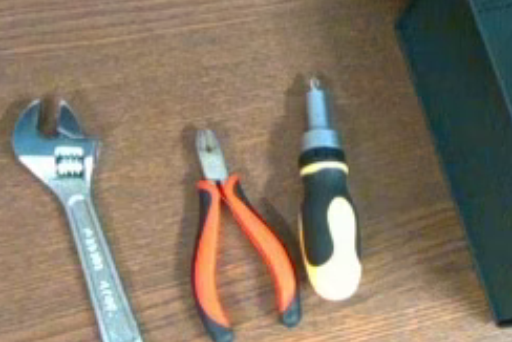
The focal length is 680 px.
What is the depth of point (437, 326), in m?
0.356
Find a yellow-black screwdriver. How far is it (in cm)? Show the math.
Pixel: (326, 194)
Opposite edges: (326, 88), (332, 300)
Size in the image = √((332 - 326)² + (300 - 88)²) = 212 px
True size ≈ 11.5 cm
Distance from the camera = focal length · true size / size in the image = 680 · 11.5 / 212 = 36.9 cm
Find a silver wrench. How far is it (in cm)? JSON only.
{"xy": [84, 231], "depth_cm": 34.1}
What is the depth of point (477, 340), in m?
0.357
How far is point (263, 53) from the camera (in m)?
0.387
